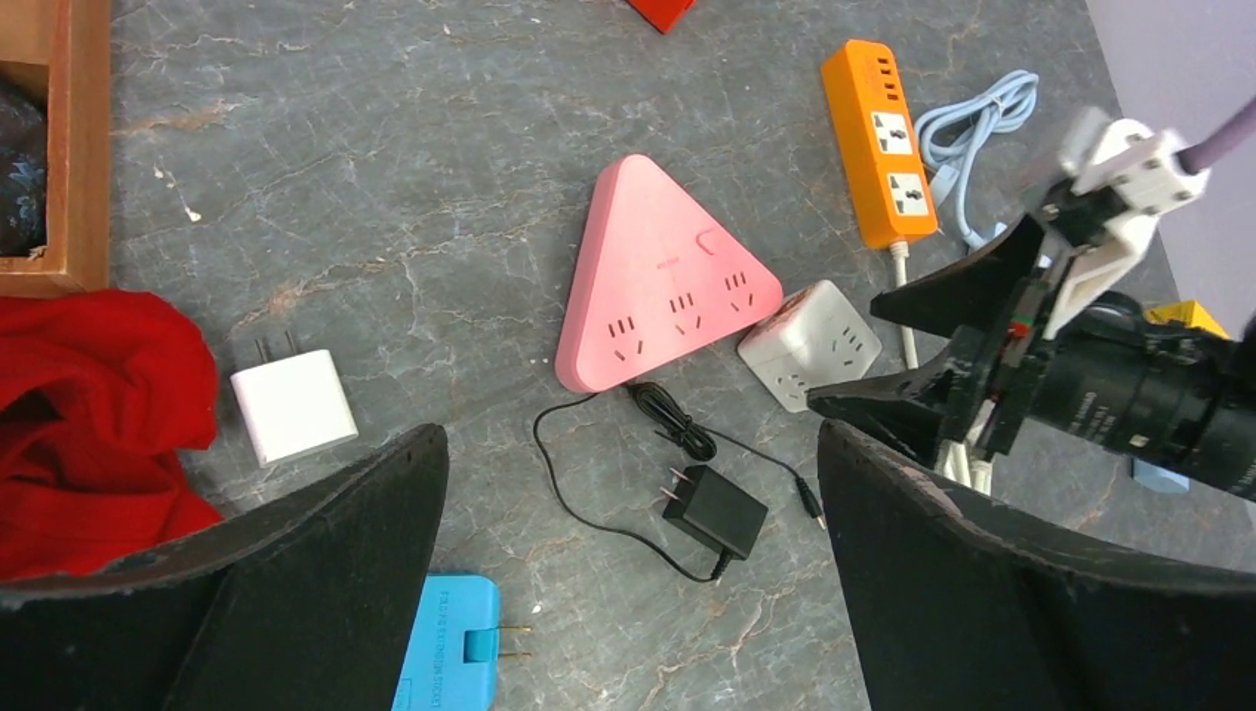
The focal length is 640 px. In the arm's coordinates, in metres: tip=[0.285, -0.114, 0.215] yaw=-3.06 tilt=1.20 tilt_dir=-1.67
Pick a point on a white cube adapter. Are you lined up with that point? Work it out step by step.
White cube adapter: at (813, 348)
Going straight down, the gripper lands at: (473, 494)
Offset right in the image: about 0.180 m
Offset up in the image: about 0.082 m
Image right, in the arm's axes = (cos(yaw), sin(yaw)) = (cos(-3.06), sin(-3.06)) = (-0.997, -0.082)
Image up, in the arm's axes = (-sin(yaw), cos(yaw)) = (0.082, -0.997)
Move = offset right * image right + offset up * image up = 0.180 * (-0.997, -0.082) + 0.082 * (0.082, -0.997) = (-0.173, -0.097) m
Goal = tip + move = (0.285, -0.114) + (-0.173, -0.097) = (0.112, -0.211) m
Distance to move = sqrt((-0.173)^2 + (-0.097)^2) = 0.198 m
Lined up (within 0.02 m)? 0.198 >= 0.02, so no
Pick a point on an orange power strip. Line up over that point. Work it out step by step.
Orange power strip: at (896, 215)
Going straight down, the gripper lands at: (473, 494)
Offset right in the image: about 0.285 m
Offset up in the image: about 0.201 m
Image right, in the arm's axes = (cos(yaw), sin(yaw)) = (cos(-3.06), sin(-3.06)) = (-0.997, -0.082)
Image up, in the arm's axes = (-sin(yaw), cos(yaw)) = (0.082, -0.997)
Move = offset right * image right + offset up * image up = 0.285 * (-0.997, -0.082) + 0.201 * (0.082, -0.997) = (-0.268, -0.224) m
Goal = tip + move = (0.285, -0.114) + (-0.268, -0.224) = (0.017, -0.338) m
Distance to move = sqrt((-0.268)^2 + (-0.224)^2) = 0.349 m
Lined up to begin with (within 0.02 m)? 0.349 >= 0.02, so no
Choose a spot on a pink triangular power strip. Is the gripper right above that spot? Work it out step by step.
Pink triangular power strip: at (673, 288)
Going straight down, the gripper lands at: (473, 494)
Offset right in the image: about 0.099 m
Offset up in the image: about 0.114 m
Image right, in the arm's axes = (cos(yaw), sin(yaw)) = (cos(-3.06), sin(-3.06)) = (-0.997, -0.082)
Image up, in the arm's axes = (-sin(yaw), cos(yaw)) = (0.082, -0.997)
Move = offset right * image right + offset up * image up = 0.099 * (-0.997, -0.082) + 0.114 * (0.082, -0.997) = (-0.089, -0.122) m
Goal = tip + move = (0.285, -0.114) + (-0.089, -0.122) = (0.196, -0.236) m
Distance to move = sqrt((-0.089)^2 + (-0.122)^2) = 0.151 m
Lined up (within 0.02 m)? 0.151 >= 0.02, so no
